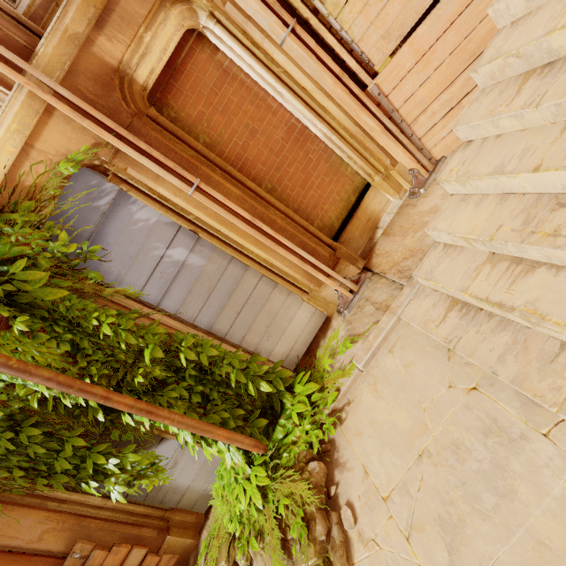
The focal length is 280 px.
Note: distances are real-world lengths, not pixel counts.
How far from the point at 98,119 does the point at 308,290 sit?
11.1 feet

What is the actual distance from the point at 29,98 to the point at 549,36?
4685 mm

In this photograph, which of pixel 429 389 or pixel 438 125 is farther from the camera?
pixel 438 125

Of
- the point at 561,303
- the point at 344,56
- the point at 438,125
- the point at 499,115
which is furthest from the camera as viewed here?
the point at 438,125

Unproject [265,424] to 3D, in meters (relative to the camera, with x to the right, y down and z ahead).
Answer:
(-0.24, 2.00, 4.01)

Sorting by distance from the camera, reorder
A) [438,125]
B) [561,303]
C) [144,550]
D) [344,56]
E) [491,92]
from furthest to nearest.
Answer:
[144,550] > [438,125] > [344,56] > [491,92] > [561,303]

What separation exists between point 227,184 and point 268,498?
4067 mm

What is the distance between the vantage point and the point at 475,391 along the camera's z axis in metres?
2.50

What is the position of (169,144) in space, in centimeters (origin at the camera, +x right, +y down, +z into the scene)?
(-138, -168, 344)

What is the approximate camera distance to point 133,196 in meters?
3.64

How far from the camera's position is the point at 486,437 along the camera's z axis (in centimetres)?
228

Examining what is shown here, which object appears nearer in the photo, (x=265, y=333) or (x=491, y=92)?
(x=491, y=92)

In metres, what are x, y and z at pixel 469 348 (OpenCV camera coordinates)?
(1.70, 0.59, 2.59)

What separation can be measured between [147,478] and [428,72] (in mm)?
6635

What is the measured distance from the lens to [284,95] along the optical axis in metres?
3.98

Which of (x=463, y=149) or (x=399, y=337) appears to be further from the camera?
(x=399, y=337)

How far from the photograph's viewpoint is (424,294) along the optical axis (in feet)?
10.9

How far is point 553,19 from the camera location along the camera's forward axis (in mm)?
2213

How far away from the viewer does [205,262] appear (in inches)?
161

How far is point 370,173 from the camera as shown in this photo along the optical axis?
4.52 meters

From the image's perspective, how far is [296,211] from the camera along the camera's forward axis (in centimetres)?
455

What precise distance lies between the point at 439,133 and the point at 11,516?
312 inches

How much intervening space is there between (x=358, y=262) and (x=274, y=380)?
2318mm
